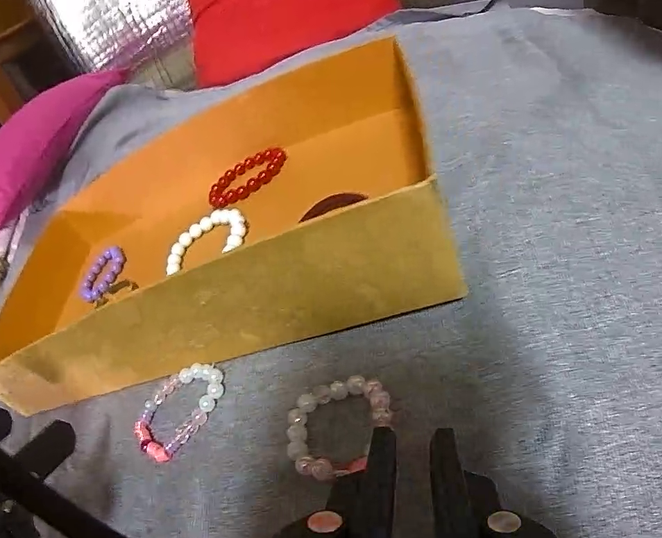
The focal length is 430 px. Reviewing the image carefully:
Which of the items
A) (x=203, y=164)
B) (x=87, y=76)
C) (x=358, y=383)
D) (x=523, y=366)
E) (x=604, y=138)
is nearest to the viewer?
(x=523, y=366)

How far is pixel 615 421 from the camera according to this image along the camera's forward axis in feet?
0.373

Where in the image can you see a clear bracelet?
(184, 409)

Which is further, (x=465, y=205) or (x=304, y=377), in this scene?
(x=465, y=205)

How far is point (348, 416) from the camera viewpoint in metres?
0.161

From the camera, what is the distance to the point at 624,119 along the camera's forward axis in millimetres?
213

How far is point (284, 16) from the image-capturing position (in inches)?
26.51

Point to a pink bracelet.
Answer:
(334, 426)

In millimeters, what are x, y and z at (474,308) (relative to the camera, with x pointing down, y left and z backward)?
(16, -60, -170)

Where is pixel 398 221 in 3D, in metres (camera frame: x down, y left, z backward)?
(-0.016, -0.023, -0.144)

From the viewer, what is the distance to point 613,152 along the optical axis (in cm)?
19.6

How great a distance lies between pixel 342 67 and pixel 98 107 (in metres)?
0.560

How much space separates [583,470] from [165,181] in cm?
37.5

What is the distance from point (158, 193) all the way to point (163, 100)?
40.1 centimetres

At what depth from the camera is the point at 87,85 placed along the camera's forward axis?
64.9 cm

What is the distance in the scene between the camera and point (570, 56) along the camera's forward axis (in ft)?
0.929

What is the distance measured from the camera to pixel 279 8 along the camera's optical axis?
675 millimetres

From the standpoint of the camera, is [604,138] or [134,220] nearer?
[604,138]

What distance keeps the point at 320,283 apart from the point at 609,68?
291 mm
